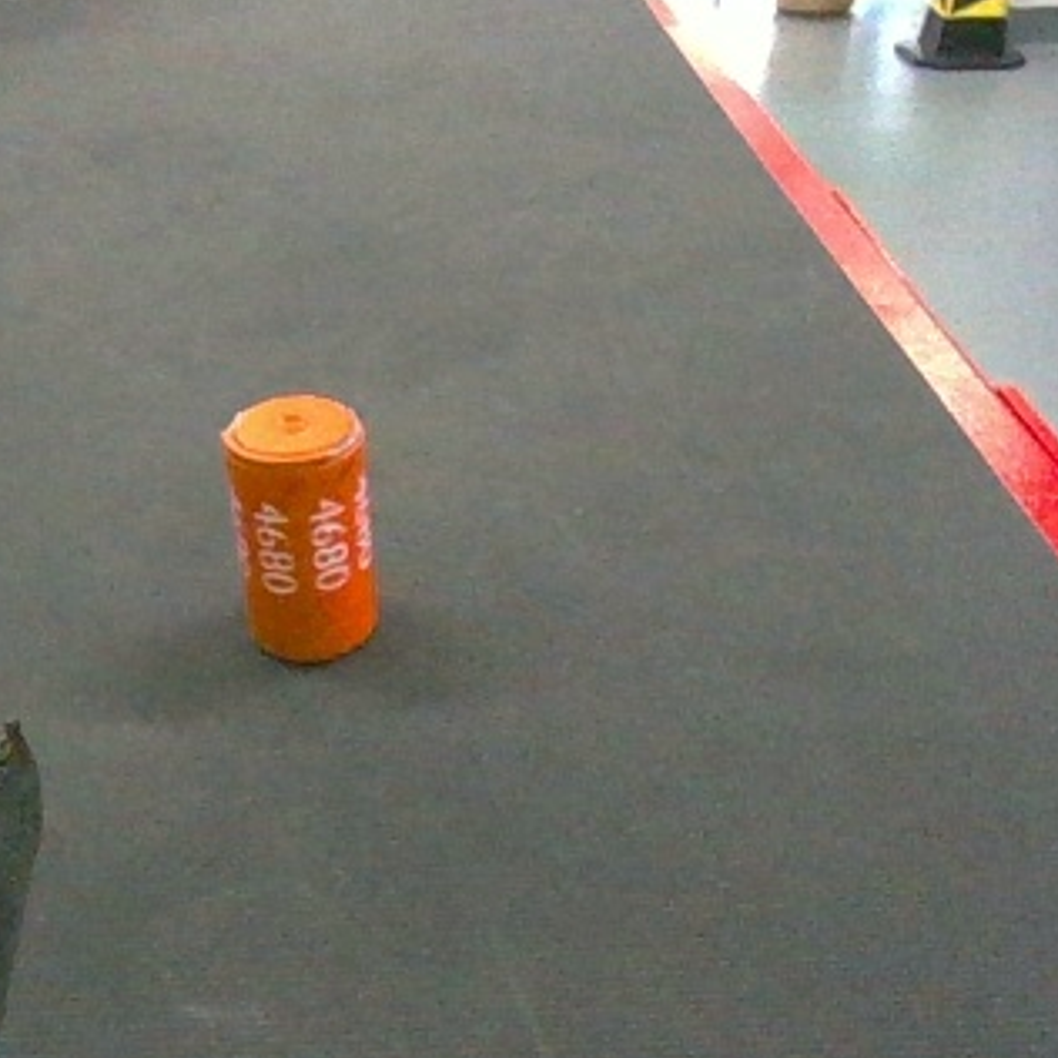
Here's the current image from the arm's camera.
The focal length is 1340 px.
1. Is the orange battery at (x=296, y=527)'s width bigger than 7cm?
no
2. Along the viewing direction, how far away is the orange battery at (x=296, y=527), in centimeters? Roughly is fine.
approx. 41cm
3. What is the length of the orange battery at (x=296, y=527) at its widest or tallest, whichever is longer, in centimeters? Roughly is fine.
approx. 9cm
